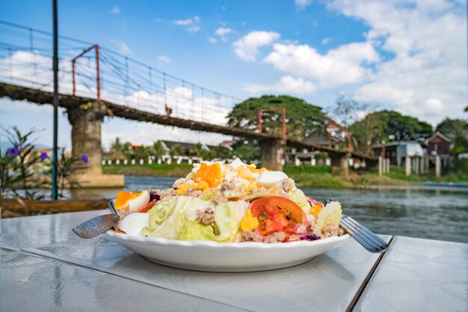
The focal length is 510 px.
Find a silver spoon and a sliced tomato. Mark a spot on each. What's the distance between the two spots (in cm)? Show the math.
Silver spoon: at (98, 224), depth ≈ 55.4 cm
Sliced tomato: at (277, 215), depth ≈ 52.9 cm
Difference across the image ≈ 19.1 cm
Depth difference = 55.4 - 52.9 = 2.5 cm
Total distance = √(difference across the image² + depth difference²) = √(19.1² + 2.5²) = 19.3 cm
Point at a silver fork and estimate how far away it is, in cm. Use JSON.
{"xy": [363, 235], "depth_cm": 53.5}
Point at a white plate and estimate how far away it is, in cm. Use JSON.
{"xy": [224, 253], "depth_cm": 47.4}
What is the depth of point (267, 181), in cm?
57.9
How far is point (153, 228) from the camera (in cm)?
55.0
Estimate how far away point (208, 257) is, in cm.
48.4
